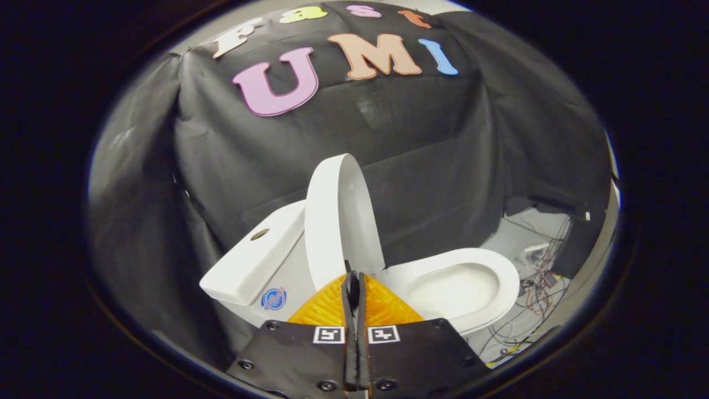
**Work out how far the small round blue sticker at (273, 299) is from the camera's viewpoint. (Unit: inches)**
Approximately 8.1 in.

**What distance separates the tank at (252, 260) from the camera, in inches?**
Approximately 8.6 in.

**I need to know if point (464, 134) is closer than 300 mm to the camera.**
No.

